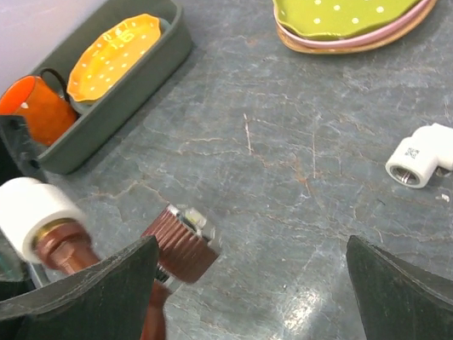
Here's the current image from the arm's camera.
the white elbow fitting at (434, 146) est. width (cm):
4.7
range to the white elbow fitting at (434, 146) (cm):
27.8
